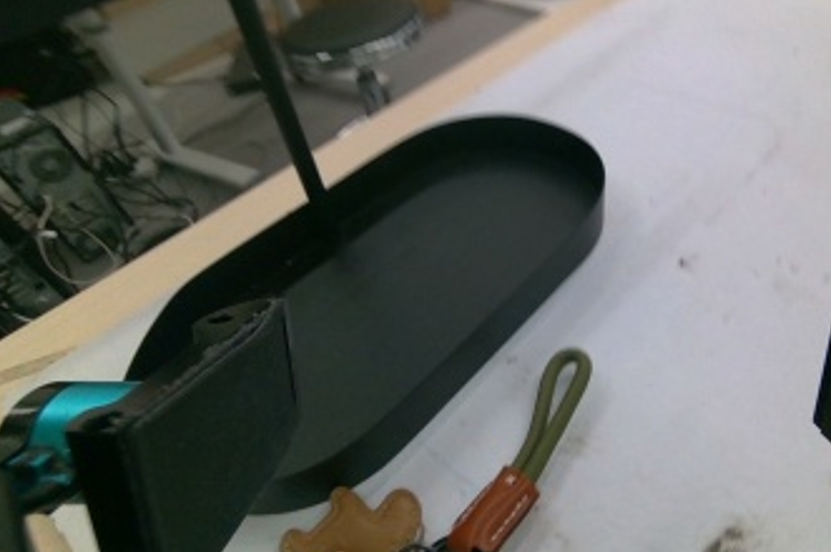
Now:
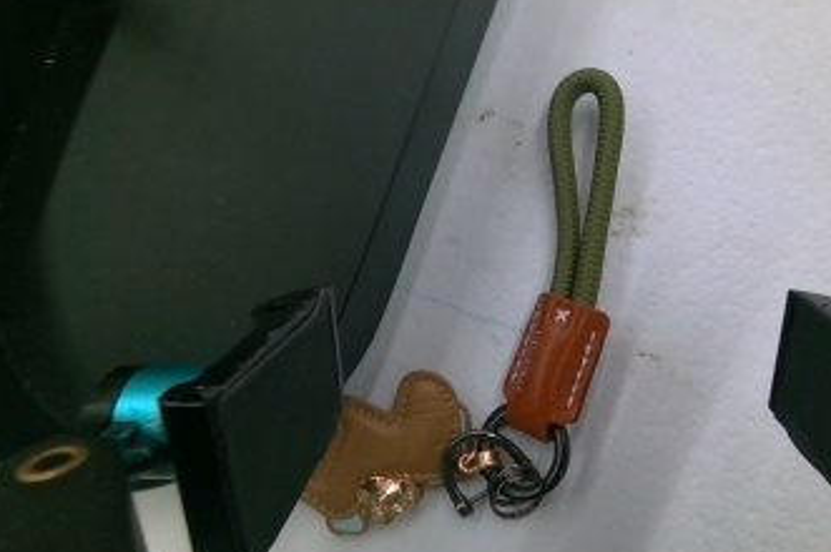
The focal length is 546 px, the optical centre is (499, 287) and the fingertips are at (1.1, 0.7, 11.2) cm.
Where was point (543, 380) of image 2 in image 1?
[481, 519]
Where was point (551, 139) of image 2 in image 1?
[542, 381]
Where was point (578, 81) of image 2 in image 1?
[569, 353]
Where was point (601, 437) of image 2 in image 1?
out of view
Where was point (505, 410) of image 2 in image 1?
[449, 538]
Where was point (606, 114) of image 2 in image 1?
[579, 374]
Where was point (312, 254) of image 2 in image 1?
[373, 402]
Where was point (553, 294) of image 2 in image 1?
[511, 467]
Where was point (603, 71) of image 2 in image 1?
[585, 351]
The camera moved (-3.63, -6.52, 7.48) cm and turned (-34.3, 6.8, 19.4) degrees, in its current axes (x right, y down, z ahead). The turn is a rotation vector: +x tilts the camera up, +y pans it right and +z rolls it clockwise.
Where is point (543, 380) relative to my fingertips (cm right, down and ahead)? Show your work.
Match in image 1: (481, 519)
Lens distortion: small
Without the rotation = (481, 519) rotated by (34.3, -6.8, -19.4) degrees = (438, 188)
Parallax in y = 188 - 380 = -192 px
Pixels from centre = 188 - 287 = -99 px
Depth = (focal length * move down - pixels from centre * move ahead) / parallax = (546 * (-6.52) - (-99) * 7.48) / (-192) = (-3559.92 - (-740.52)) / (-192) = -2819.4 / (-192) = 14.7 cm
Right of the camera = (x - centre x) * depth / focal length = (543 - 499) * 14.7 / 546 = 1.2 cm
Down from the camera = (y - centre y) * depth / focal length = (380 - 287) * 14.7 / 546 = 2.5 cm
From the fingertips = (right, down, depth) - fingertips = (1.2, 2.5, 14.7) - (1.1, 0.7, 11.2) = (0.1, 1.8, 3.5) cm
Between the fingers? no
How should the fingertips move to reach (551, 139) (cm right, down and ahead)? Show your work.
Match in image 1: (542, 381)
Lens distortion: small
Without the rotation = (542, 381) rotated by (34.3, -6.8, -19.4) degrees = (449, 34)
Parallax in y = 34 - 139 = -105 px
Pixels from centre = 34 - 287 = -253 px
Depth = (focal length * move down - pixels from centre * move ahead) / parallax = (546 * (-6.52) - (-253) * 7.48) / (-105) = (-3559.92 - (-1892.44)) / (-105) = -1667.48 / (-105) = 15.9 cm
Right of the camera = (x - centre x) * depth / focal length = (551 - 499) * 15.9 / 546 = 1.5 cm
Down from the camera = (y - centre y) * depth / focal length = (139 - 287) * 15.9 / 546 = -4.3 cm
From the fingertips = (right, down, depth) - fingertips = (1.5, -4.3, 15.9) - (1.1, 0.7, 11.2) = (0.4, -5.0, 4.7) cm
Between the fingers? no
